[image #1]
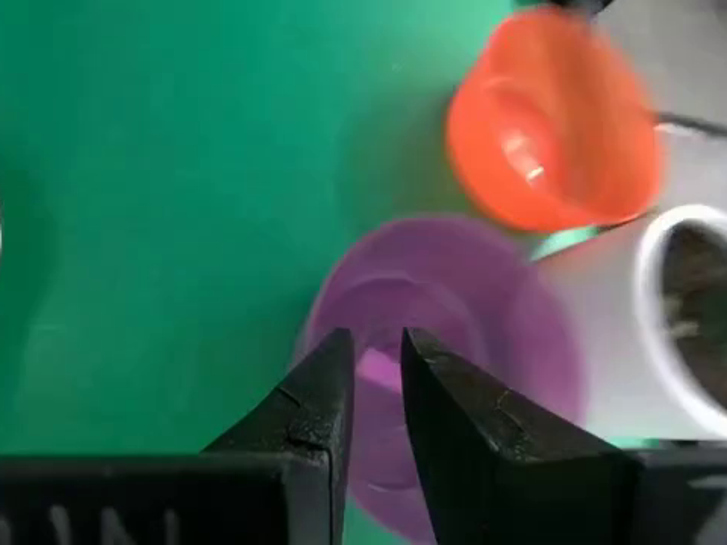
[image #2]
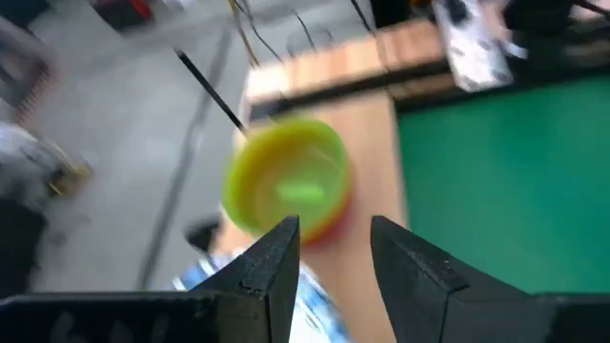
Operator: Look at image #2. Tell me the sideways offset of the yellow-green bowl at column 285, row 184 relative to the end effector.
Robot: 3.3 centimetres to the left
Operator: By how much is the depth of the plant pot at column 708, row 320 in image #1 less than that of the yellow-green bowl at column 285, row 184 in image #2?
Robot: 12.2 centimetres
